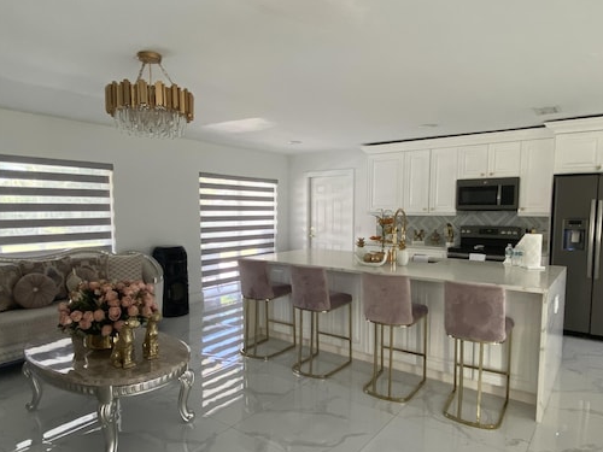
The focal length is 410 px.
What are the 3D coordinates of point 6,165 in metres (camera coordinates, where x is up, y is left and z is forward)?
(0.63, 3.12, 4.38)

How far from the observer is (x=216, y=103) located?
4.04 metres

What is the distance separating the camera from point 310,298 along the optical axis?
349cm

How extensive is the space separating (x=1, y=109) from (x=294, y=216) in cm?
462

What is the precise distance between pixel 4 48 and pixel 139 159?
8.85ft

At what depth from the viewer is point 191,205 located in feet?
19.8

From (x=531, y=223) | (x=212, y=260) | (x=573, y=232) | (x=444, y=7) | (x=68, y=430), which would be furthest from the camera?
(x=212, y=260)

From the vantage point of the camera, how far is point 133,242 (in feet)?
17.6

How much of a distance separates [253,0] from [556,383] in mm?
3598

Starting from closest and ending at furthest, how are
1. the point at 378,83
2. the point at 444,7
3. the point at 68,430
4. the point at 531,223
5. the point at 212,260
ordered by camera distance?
the point at 444,7 < the point at 68,430 < the point at 378,83 < the point at 531,223 < the point at 212,260

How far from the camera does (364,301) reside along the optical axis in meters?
3.19

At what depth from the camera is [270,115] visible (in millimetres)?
4496

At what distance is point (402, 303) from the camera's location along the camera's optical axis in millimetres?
3006

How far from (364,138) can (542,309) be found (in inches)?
143

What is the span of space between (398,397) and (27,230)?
4.23m

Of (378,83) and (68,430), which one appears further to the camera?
(378,83)

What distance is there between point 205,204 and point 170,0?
4350mm

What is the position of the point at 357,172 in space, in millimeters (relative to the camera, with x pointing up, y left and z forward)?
(869, -929, 6846)

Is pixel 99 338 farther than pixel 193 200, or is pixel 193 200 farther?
pixel 193 200

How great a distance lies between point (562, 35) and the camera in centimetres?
249

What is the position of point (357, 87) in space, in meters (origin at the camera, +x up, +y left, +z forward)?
(1.17, -0.47, 3.53)

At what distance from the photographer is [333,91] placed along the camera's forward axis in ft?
11.9

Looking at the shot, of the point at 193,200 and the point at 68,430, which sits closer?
the point at 68,430
